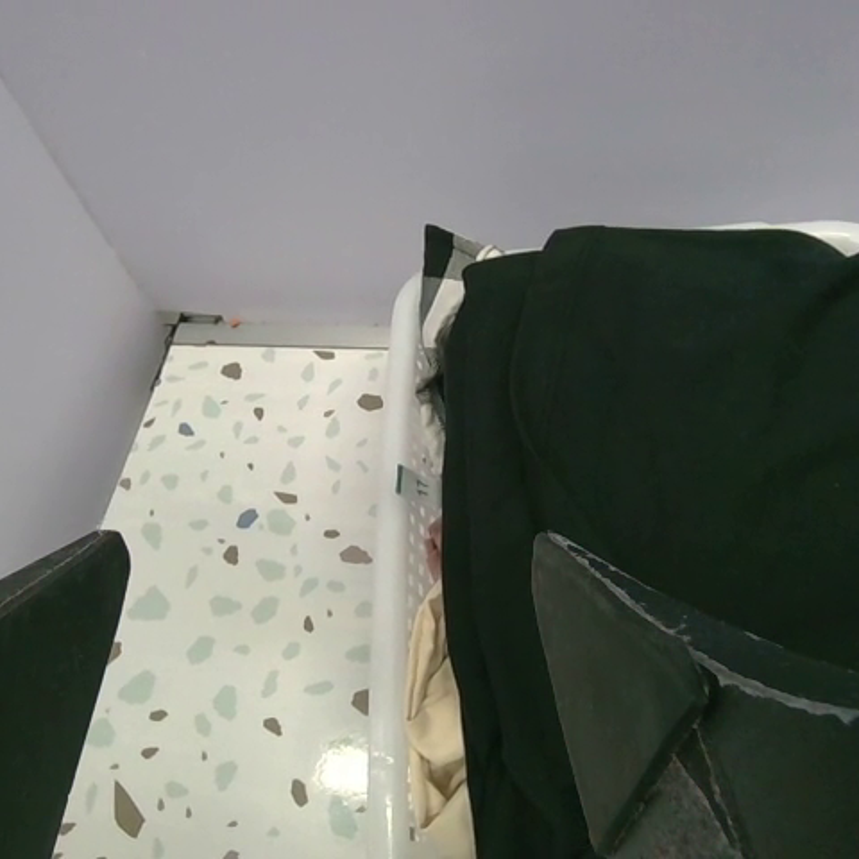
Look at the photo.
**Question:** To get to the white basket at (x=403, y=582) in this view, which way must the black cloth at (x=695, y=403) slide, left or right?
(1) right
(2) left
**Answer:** 2

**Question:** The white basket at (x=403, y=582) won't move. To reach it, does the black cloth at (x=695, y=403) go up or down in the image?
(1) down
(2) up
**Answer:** 1

